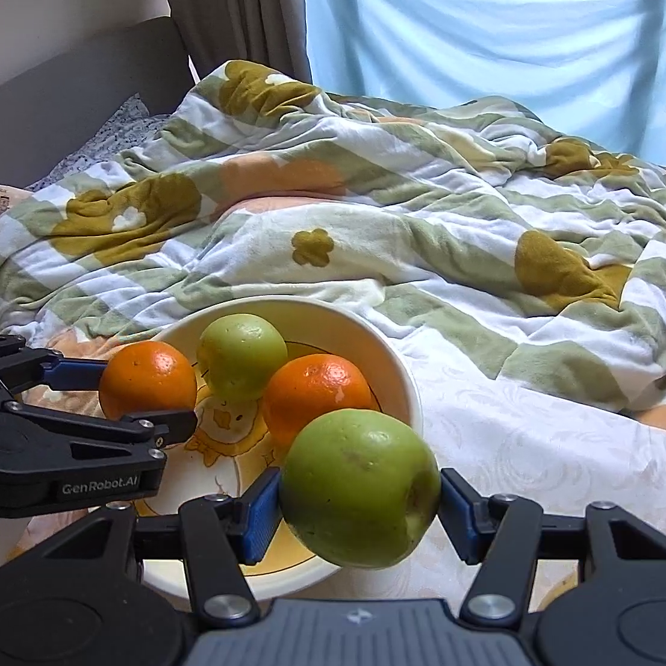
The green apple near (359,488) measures 1.7 inches across.
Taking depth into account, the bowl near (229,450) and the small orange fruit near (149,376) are 2.6 inches apart.
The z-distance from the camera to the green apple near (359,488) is 4.3 inches.
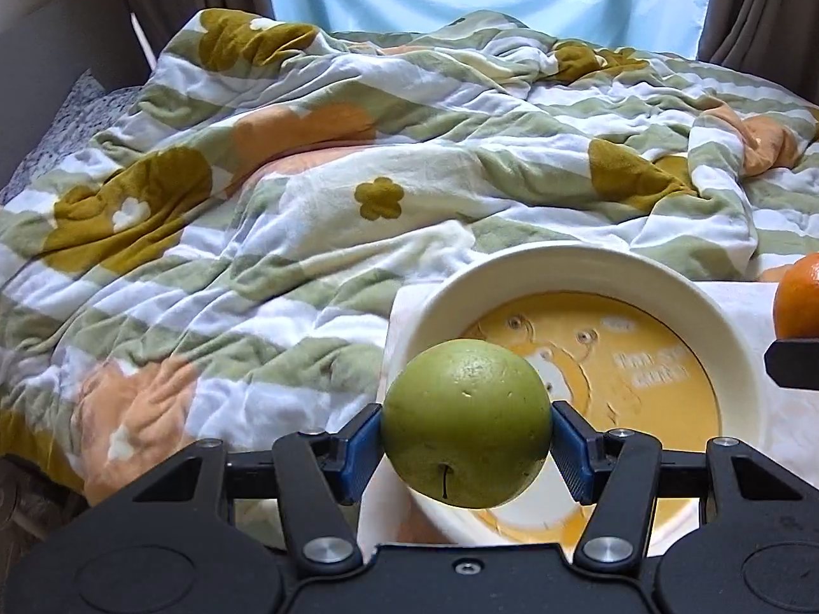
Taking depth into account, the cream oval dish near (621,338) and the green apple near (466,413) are 6.7 inches apart.
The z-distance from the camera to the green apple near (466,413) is 4.7 inches.
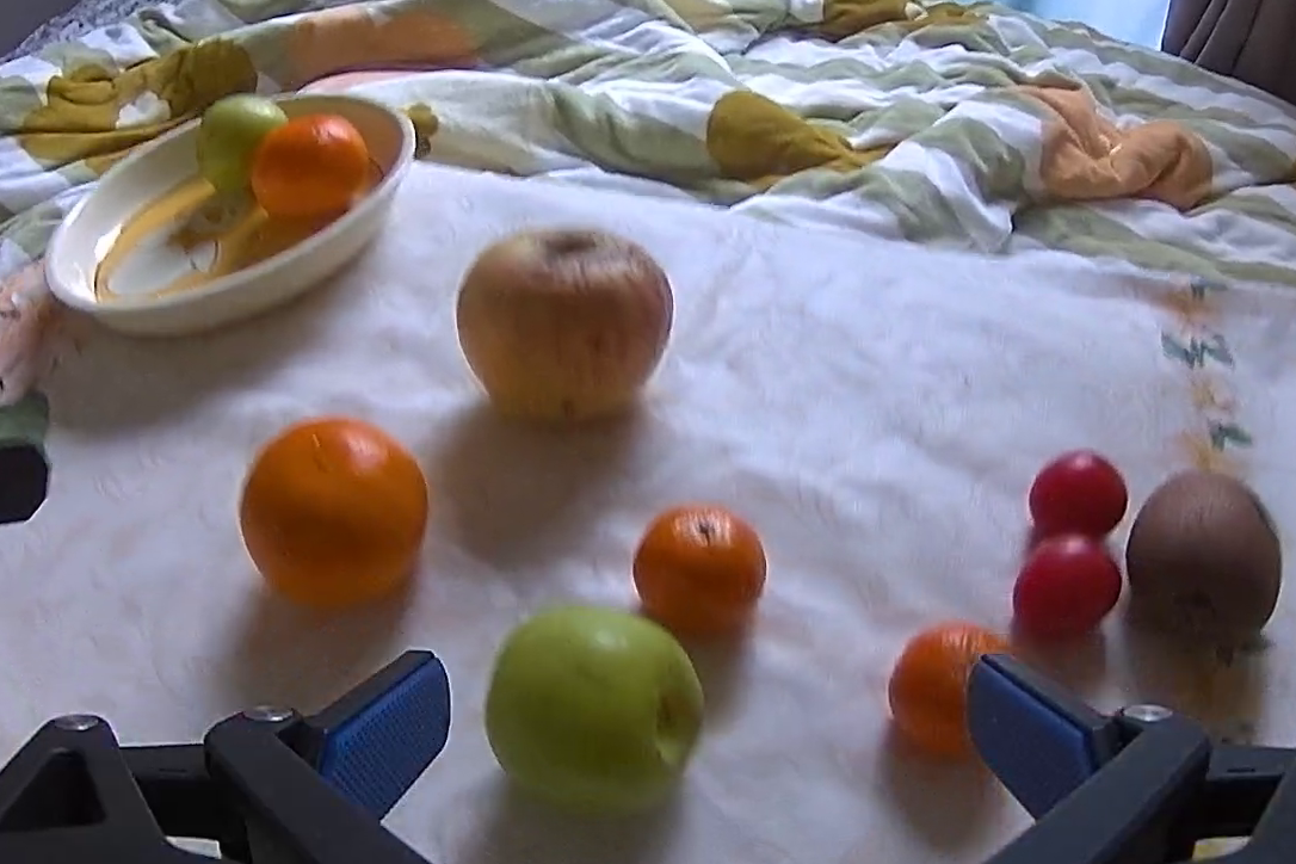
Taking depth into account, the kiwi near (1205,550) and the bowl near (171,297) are 14.5 inches apart.
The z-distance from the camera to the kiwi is 8.8 inches.
